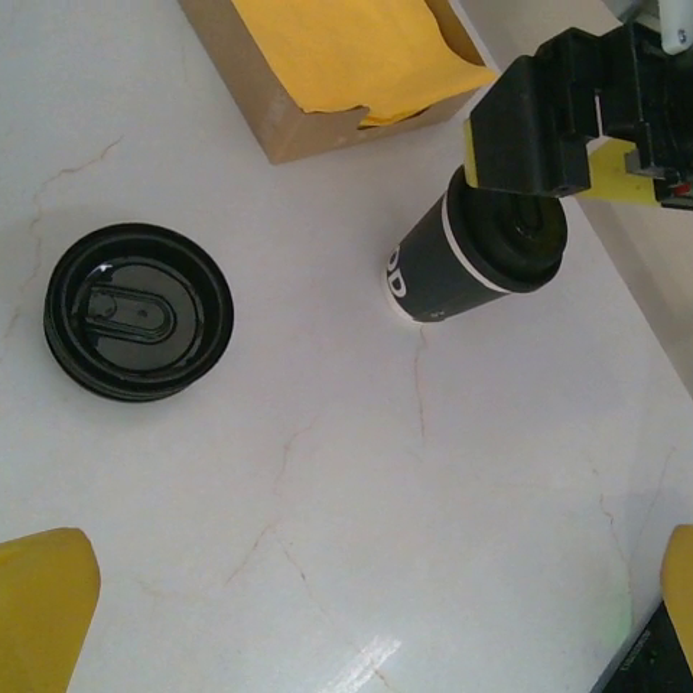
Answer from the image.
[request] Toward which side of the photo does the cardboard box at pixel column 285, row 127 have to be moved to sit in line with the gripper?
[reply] right
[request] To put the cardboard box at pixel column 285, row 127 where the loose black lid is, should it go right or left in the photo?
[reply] left
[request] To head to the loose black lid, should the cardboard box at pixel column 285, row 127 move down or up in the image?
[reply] down
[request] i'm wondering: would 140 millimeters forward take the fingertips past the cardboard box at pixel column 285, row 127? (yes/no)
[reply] no
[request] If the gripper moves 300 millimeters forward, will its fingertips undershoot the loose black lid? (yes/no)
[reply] no
